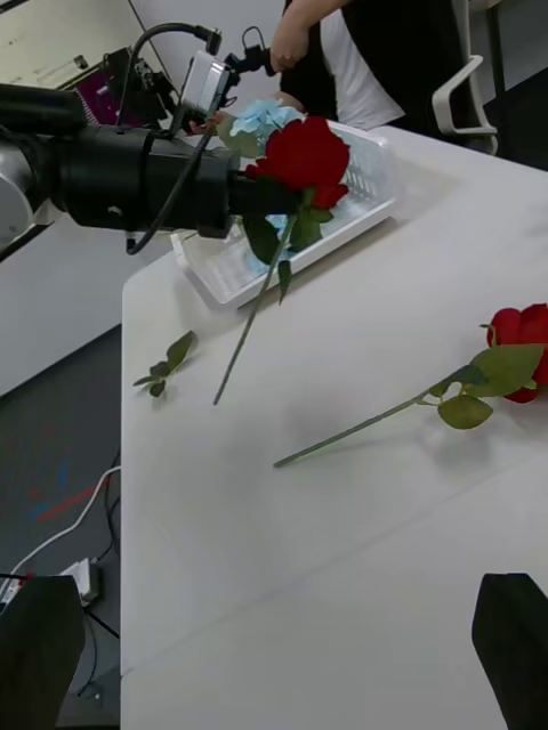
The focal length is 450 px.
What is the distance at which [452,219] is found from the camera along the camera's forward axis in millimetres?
660

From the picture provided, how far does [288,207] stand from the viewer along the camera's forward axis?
1.279 ft

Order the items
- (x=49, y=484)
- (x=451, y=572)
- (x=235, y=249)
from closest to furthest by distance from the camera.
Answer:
(x=451, y=572) → (x=235, y=249) → (x=49, y=484)

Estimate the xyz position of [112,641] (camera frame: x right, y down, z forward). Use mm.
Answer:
(-451, 798, 1287)

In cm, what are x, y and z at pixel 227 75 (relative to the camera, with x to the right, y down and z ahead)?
(-3.3, -23.5, 35.8)

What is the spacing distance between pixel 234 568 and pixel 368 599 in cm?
13.5

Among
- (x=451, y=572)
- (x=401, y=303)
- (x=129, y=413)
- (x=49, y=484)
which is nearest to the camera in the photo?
(x=451, y=572)

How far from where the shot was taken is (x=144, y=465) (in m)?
0.596

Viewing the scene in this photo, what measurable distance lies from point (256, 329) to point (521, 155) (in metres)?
2.120

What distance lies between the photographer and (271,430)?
1.753 ft

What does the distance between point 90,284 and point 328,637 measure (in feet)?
8.208

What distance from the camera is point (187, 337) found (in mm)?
760

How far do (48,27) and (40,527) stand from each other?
195.1 cm

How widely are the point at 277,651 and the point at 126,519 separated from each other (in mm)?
260

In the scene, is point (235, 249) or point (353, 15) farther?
point (353, 15)

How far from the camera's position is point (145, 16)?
6.418ft

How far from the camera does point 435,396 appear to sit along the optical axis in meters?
0.418

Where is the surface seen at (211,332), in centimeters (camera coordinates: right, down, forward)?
(-9.4, -5.7, 74.9)

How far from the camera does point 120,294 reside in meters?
2.619

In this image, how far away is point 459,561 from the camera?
1.139ft

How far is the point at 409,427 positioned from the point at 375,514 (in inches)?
3.86

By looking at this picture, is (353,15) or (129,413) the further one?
(353,15)
